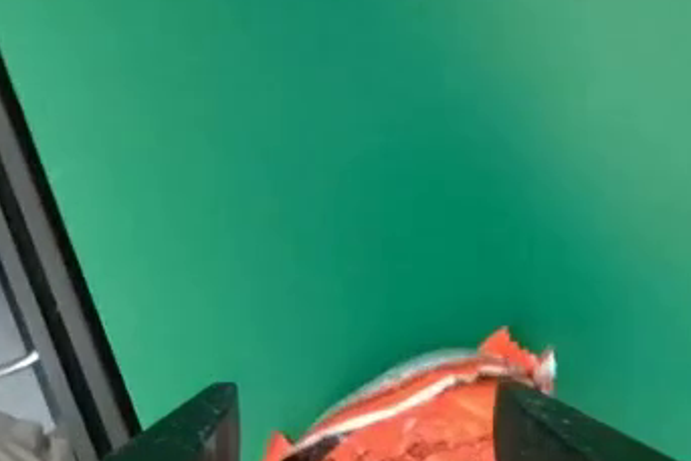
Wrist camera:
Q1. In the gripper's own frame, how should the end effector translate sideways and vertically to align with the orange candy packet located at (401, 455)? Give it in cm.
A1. It's 1.0 cm right and 3.1 cm down in the gripper's frame.

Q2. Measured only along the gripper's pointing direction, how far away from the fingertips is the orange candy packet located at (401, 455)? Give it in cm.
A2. Close to 3.3 cm.

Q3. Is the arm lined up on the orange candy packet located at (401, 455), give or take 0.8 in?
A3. no

